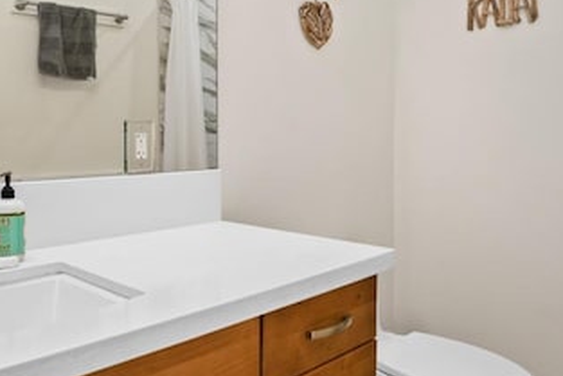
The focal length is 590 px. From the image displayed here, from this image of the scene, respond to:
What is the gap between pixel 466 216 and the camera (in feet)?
7.64

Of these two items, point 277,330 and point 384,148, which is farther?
point 384,148

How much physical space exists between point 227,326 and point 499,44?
1.69 m

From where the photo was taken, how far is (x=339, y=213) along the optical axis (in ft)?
7.17

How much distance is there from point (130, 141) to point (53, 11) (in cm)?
37

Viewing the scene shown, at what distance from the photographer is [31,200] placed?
49.3 inches

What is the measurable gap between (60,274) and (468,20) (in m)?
1.76

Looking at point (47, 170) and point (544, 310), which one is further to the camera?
point (544, 310)

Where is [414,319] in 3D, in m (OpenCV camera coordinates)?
(0.52, 0.51, 2.52)

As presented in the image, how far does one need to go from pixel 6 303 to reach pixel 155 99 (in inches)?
26.2

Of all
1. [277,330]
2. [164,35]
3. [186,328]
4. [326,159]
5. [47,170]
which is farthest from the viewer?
[326,159]

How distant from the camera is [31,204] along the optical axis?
4.11ft

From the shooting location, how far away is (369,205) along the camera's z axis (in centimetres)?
234

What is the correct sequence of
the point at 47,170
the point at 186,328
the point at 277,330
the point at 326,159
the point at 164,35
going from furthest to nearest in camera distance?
the point at 326,159, the point at 164,35, the point at 47,170, the point at 277,330, the point at 186,328

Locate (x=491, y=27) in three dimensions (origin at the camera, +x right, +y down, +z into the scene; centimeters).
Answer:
(77, -59, 219)

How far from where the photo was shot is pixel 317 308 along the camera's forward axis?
1.13 metres

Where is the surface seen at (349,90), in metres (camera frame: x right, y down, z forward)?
(0.25, -0.36, 2.19)

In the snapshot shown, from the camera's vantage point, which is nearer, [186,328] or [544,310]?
[186,328]

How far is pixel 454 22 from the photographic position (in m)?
2.27

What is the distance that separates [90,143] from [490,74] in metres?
1.51

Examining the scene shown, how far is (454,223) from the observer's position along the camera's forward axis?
2365 mm

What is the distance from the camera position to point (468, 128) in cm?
228

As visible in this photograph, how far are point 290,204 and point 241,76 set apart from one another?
1.52 feet
